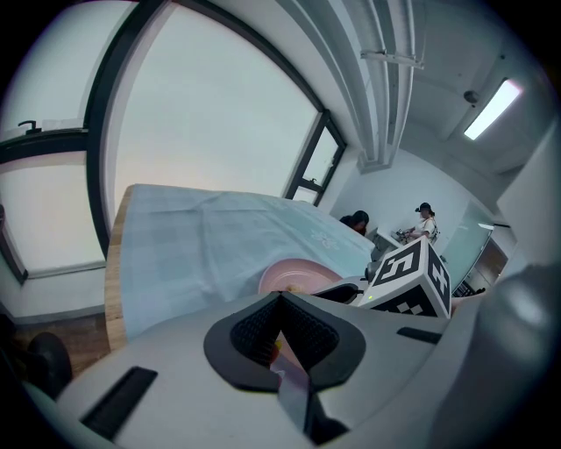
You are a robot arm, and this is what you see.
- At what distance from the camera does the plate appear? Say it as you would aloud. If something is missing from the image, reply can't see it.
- Twenty-nine centimetres
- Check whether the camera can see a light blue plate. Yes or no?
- No
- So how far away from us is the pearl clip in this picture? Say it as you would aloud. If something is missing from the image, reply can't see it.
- can't see it
